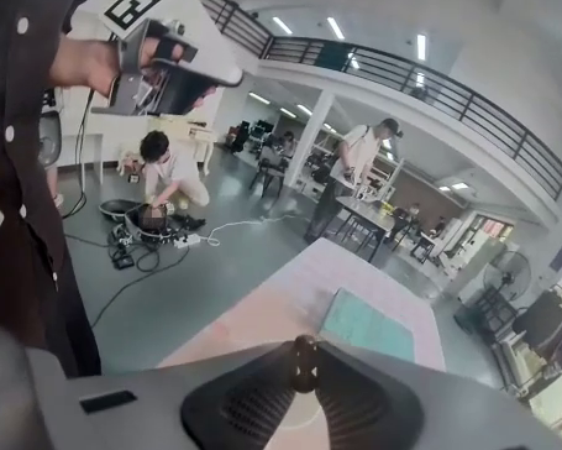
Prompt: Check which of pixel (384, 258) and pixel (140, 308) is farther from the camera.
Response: Pixel (384, 258).

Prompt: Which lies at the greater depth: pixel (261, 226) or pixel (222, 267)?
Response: Pixel (261, 226).

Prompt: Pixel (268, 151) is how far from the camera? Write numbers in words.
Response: Three hundred twenty-four centimetres.

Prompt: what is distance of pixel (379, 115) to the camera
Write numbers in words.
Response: Three hundred fifty-seven centimetres.

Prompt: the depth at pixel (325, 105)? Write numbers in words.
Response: Three hundred seventy-four centimetres.

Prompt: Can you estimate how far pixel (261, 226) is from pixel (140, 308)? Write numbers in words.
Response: One hundred sixty-four centimetres.

